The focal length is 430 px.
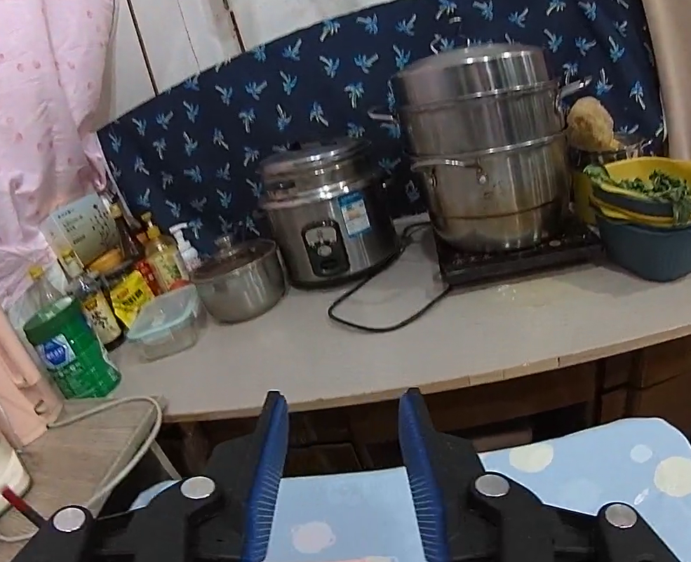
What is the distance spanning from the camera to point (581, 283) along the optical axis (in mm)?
608

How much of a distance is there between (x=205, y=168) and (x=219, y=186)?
2.42 inches

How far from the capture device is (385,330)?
650 mm

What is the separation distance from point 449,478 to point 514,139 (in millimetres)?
605

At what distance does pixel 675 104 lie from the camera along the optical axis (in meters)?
0.683

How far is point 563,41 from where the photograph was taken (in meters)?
0.793

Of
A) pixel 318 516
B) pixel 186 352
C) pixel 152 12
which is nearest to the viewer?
pixel 318 516

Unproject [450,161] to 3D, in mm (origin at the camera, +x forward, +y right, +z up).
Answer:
(623, 156, 179)

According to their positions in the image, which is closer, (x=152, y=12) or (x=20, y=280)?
(x=20, y=280)

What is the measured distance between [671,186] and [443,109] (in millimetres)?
351

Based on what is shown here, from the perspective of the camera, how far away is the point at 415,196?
1.029 metres

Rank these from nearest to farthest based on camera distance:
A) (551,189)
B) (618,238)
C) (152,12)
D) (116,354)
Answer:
1. (618,238)
2. (551,189)
3. (116,354)
4. (152,12)

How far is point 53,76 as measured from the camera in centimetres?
80.4

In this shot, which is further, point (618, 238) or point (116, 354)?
point (116, 354)

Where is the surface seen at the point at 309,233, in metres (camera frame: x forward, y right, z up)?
(0.787, -0.065, 0.085)

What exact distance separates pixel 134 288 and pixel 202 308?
0.201m

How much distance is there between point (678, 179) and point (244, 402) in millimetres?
691

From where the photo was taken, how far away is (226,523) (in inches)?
2.67

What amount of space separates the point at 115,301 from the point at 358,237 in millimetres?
564

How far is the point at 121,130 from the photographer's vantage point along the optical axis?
1032 mm

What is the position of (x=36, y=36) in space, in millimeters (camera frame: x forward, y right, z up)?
(729, -745, 602)

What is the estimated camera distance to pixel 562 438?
15.80 inches

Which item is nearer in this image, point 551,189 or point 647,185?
point 647,185
